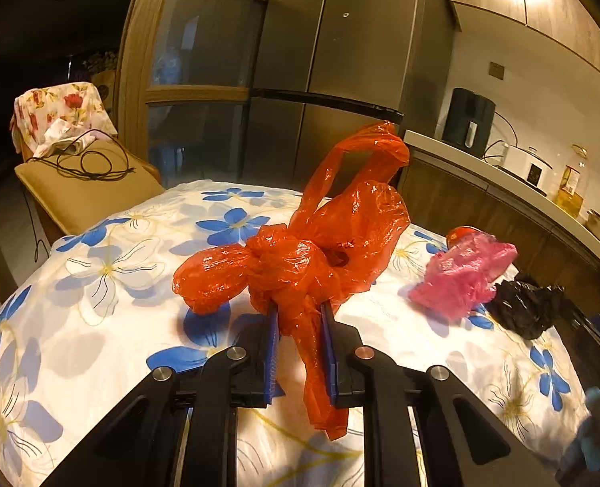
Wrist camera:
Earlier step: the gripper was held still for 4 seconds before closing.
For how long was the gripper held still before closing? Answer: It was held still for 4 seconds.
Depth to the knotted orange-red plastic bag near (301,257), please. Answer: Approximately 11.5 cm.
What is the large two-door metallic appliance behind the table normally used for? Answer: Keeping food cold
What's the depth of the spot at pixel (375,88) in this frame? Answer: Approximately 65.1 cm.
How far is the blue-flowered white tablecloth near (101,305) from me, looking through this camera? Answer: Approximately 13.8 cm.
distance from camera to the spot at pixel (106,245)? Answer: Approximately 19.8 cm.
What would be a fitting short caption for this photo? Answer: Robot gripper handling a plastic bag
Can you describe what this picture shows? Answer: A black two-jawed gripper holds a knotted orange-red plastic bag over a table with a floral cloth, with pink and black bags to the right and a kitchen counter behind.
